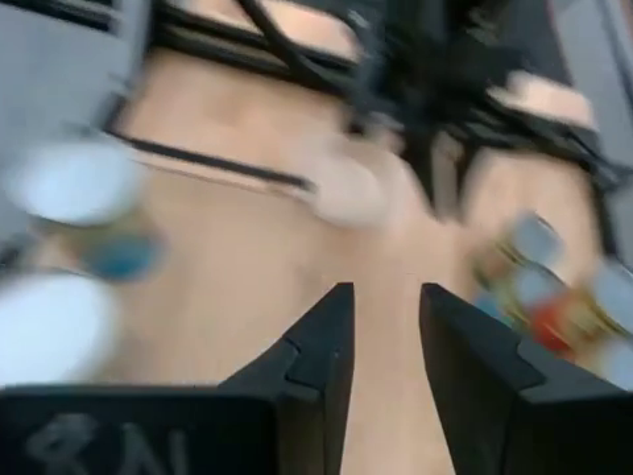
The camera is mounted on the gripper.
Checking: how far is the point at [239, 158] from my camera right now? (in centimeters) Looks like 58.7 cm.
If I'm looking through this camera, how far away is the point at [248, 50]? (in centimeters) I'd say 66.6 cm.
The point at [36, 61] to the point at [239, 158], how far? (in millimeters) I get 1418 mm.
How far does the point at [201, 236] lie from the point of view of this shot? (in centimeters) The depth is 52.2 cm.
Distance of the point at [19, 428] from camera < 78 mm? yes
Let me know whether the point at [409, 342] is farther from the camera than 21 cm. yes
